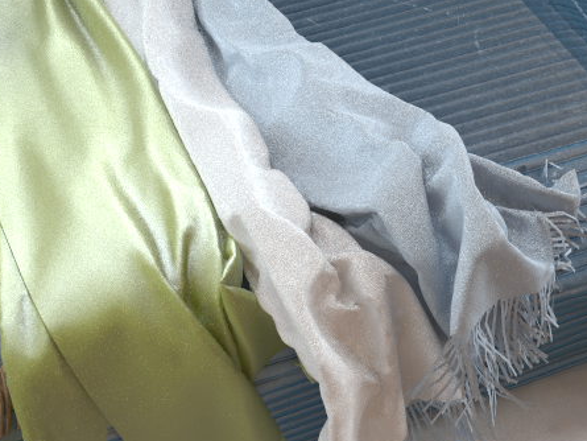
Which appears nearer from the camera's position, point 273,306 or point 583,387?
point 273,306

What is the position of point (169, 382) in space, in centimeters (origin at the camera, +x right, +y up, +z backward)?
(-15, -19, -142)

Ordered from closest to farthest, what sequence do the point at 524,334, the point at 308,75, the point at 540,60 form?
the point at 524,334 → the point at 308,75 → the point at 540,60

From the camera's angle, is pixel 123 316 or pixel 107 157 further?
pixel 107 157

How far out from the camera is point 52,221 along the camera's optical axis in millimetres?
1480

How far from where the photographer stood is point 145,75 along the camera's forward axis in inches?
66.7

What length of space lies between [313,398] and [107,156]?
42cm

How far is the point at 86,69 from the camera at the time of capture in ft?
5.71

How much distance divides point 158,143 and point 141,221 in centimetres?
14

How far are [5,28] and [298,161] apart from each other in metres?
0.62

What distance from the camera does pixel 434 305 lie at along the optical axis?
56.0 inches

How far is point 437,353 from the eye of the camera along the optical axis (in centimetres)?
144

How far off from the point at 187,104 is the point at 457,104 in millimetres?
398

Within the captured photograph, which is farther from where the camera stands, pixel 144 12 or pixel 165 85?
pixel 144 12

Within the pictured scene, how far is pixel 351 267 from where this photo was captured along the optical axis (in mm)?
1403

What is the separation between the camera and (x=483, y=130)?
1636 mm

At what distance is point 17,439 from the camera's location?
144 centimetres

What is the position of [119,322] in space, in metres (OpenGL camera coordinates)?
(-0.21, -0.12, -1.40)

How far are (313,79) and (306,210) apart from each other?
0.78ft

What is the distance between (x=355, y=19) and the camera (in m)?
1.89

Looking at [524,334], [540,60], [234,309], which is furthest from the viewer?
[540,60]

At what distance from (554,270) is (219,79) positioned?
0.60 meters

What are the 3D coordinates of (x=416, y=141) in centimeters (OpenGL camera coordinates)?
(16, 10, -152)
